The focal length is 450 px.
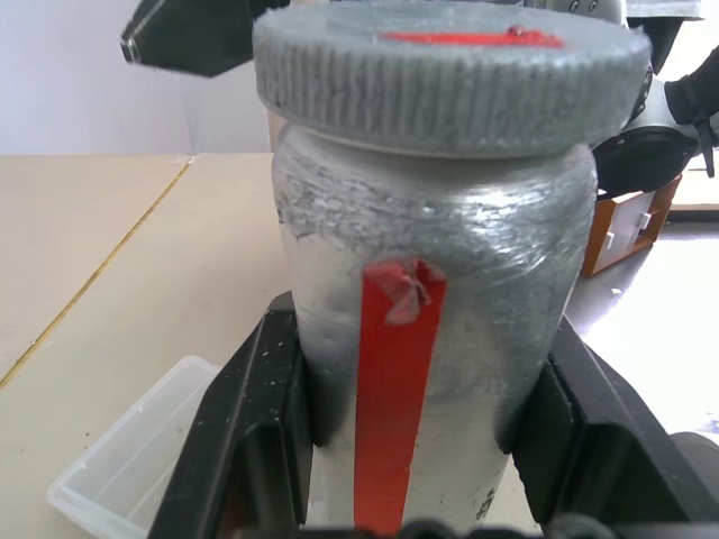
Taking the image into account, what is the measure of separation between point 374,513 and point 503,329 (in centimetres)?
4.6

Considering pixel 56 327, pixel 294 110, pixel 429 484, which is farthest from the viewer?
pixel 56 327

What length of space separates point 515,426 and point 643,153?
0.30m

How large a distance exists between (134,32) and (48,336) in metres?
0.30

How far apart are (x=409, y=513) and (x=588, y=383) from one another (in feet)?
0.14

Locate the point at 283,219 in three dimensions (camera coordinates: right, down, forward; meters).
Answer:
(-0.011, -0.007, 0.062)

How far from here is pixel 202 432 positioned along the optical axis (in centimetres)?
6.0

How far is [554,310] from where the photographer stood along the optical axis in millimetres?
62

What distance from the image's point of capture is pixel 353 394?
6.7cm

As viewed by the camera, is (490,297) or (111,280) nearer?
(490,297)

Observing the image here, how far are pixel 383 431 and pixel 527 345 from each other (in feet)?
0.08

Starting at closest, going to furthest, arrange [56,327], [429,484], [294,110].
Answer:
[294,110] → [429,484] → [56,327]

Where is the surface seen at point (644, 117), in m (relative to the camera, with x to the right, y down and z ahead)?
(0.189, -0.103, 0.292)

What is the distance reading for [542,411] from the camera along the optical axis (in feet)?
0.23

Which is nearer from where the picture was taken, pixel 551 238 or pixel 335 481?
pixel 551 238

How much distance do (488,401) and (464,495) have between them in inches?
1.07

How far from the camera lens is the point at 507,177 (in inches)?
2.11

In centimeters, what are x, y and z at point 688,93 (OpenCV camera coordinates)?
(21.7, -11.8, 29.0)

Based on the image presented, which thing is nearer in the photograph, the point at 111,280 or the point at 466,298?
the point at 466,298

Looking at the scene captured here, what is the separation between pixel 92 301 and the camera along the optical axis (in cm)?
35.0

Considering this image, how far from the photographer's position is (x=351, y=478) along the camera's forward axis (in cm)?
8.1

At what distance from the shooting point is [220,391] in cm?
6.5

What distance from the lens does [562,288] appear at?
0.06m
